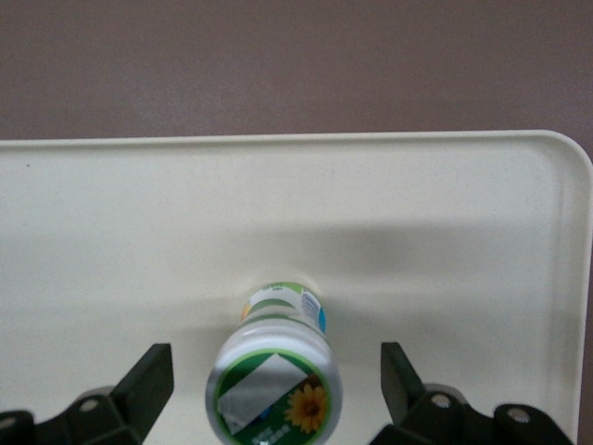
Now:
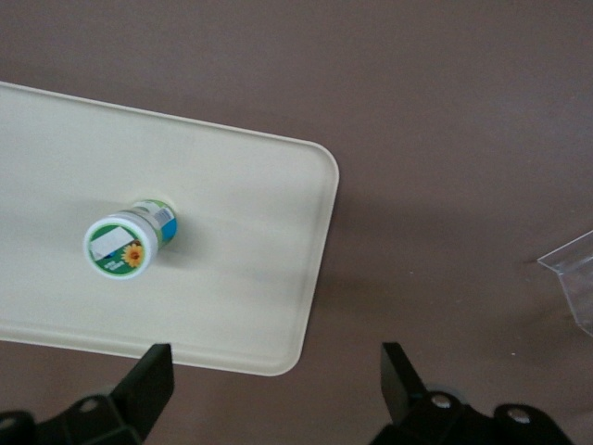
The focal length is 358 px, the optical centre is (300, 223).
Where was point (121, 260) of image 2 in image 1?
[285, 422]
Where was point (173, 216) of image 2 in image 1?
[319, 303]
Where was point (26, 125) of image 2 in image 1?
[69, 202]
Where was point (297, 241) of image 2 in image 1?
[528, 304]
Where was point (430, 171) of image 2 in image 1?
out of view
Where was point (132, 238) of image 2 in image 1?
[303, 374]
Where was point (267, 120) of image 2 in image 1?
[447, 113]
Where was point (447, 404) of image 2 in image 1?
on the gripper
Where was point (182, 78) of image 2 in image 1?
[302, 74]
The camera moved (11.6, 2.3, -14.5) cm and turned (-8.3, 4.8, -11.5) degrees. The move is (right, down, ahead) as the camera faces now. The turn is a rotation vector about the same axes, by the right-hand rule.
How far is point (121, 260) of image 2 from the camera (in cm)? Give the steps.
In image 1: (285, 422)
Lens distortion: small
With the camera's turn undone = (285, 422) rotated by (8.3, -4.8, 11.5) degrees = (224, 351)
Shift in x = 224 − 121 = 103 px
Pixels from centre = 224 − 300 = -76 px
Depth = (focal length × move right − pixels from centre × move ahead) / shift = (358 × 11.6 − (-76) × (-14.5)) / 103 = (4152.8 − 1102) / 103 = 3050.8 / 103 = 29.6 cm
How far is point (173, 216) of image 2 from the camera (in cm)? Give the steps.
In image 1: (319, 303)
Lens distortion: small
With the camera's turn undone = (319, 303) rotated by (8.3, -4.8, 11.5) degrees = (278, 249)
Shift in x = 278 − 173 = 105 px
Pixels from centre = 278 − 300 = -22 px
Depth = (focal length × move right − pixels from centre × move ahead) / shift = (358 × 11.6 − (-22) × (-14.5)) / 105 = (4152.8 − 319) / 105 = 3833.8 / 105 = 36.5 cm
